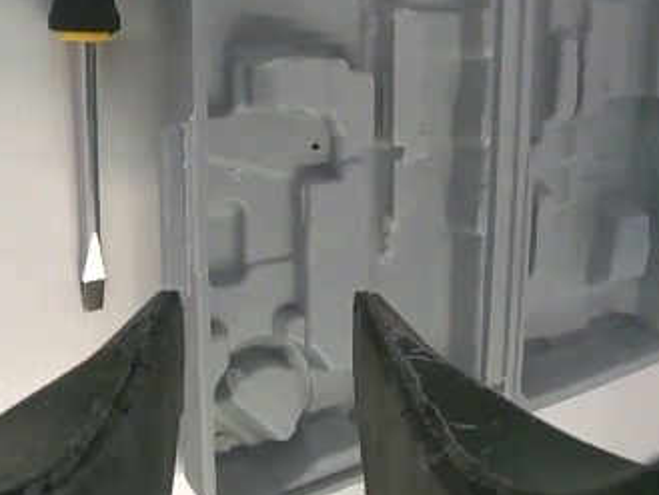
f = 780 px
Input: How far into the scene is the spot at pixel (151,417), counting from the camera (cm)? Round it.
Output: 11 cm
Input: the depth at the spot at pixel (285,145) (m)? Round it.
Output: 0.24 m
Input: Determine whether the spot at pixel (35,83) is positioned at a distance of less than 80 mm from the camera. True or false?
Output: false
